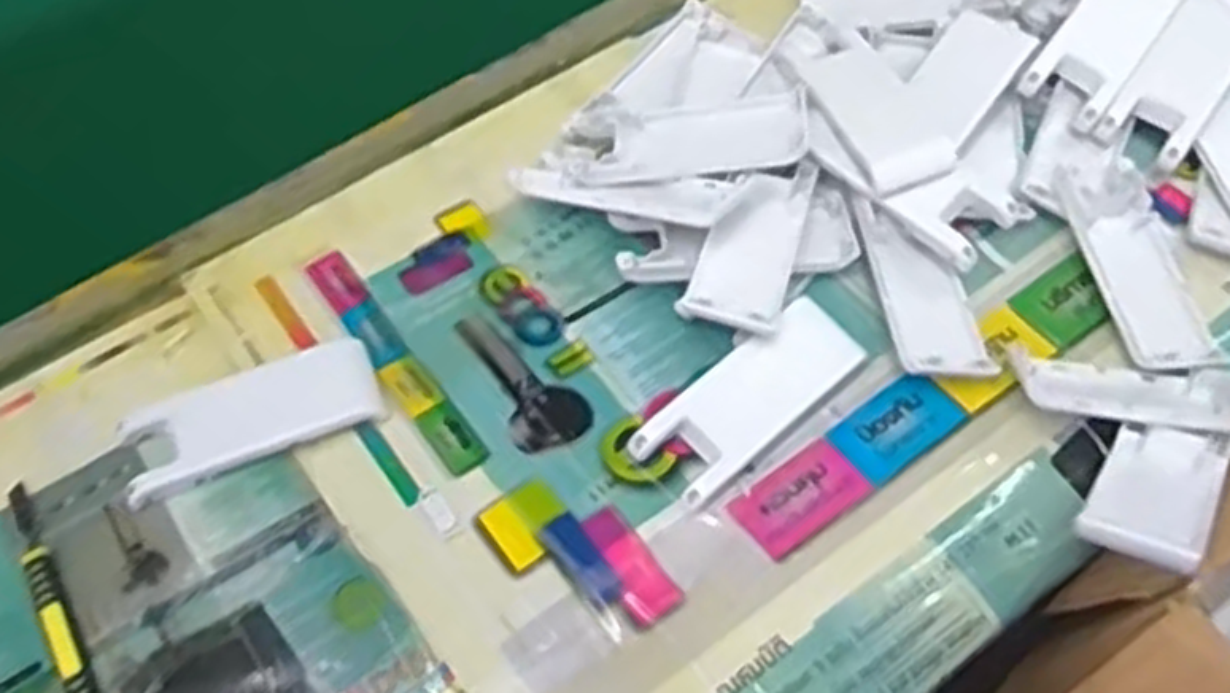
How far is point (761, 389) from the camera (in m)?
0.460
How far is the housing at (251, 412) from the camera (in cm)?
46.7
